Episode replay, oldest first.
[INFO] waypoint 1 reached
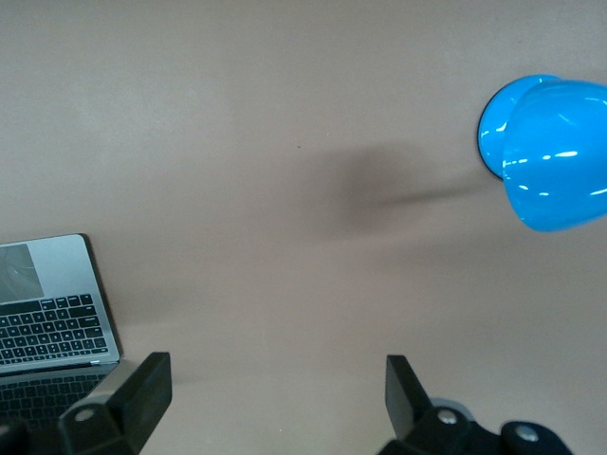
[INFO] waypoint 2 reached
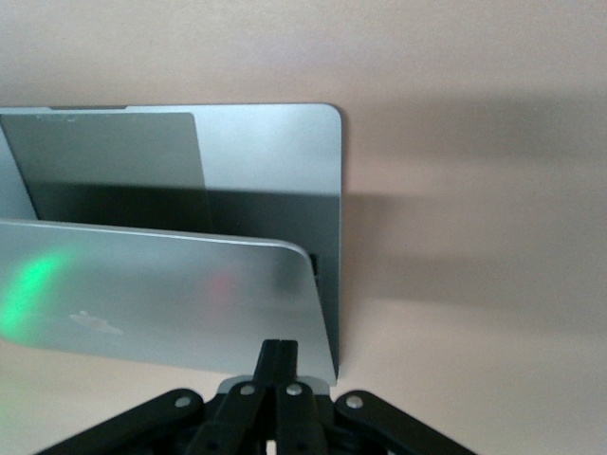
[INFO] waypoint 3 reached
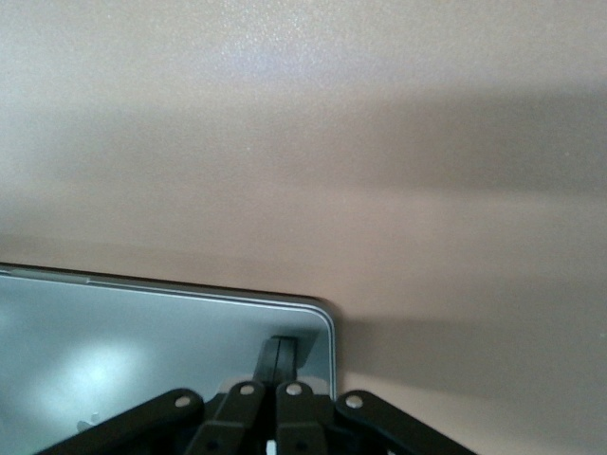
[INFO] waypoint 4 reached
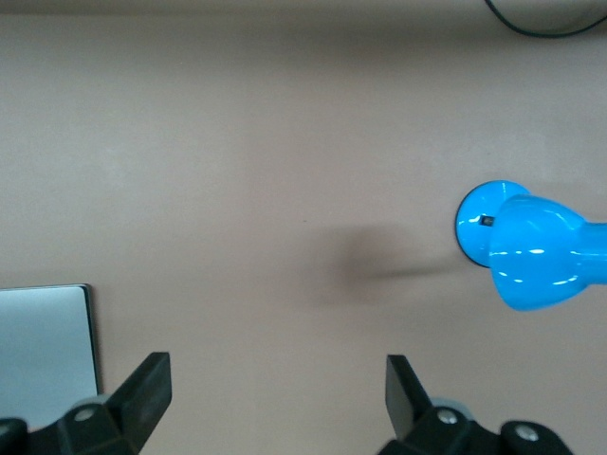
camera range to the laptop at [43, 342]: 53.9 cm.
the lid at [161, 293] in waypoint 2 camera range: 20.6 cm.
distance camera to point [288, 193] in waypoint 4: 56.5 cm.
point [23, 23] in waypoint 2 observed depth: 21.1 cm.
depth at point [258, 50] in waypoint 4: 54.9 cm.
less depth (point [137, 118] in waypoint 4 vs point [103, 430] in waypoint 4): Point [103, 430] in waypoint 4.
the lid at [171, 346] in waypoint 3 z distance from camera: 18.3 cm.
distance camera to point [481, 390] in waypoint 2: 27.2 cm.
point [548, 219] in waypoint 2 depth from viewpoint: 20.9 cm.
